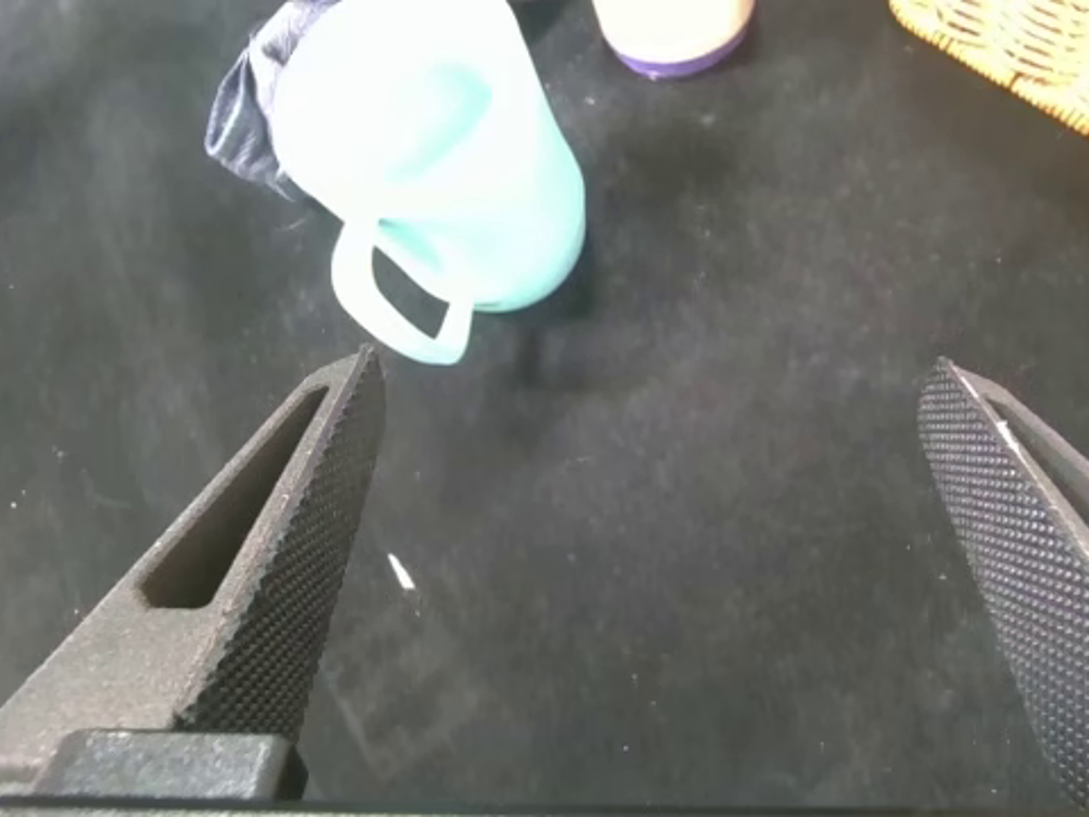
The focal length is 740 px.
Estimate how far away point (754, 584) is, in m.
0.232
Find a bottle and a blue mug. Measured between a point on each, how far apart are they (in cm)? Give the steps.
Bottle: pixel (670, 35), depth ≈ 27.9 cm
Blue mug: pixel (423, 146), depth ≈ 21.3 cm
Offset in the image plane ≈ 10.3 cm
Depth offset = 27.9 - 21.3 = 6.6 cm
Total distance = √(offset in the image plane² + depth offset²) = √(10.3² + 6.6²) = 12.2 cm
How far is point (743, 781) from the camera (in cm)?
21.7
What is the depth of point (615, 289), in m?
0.275
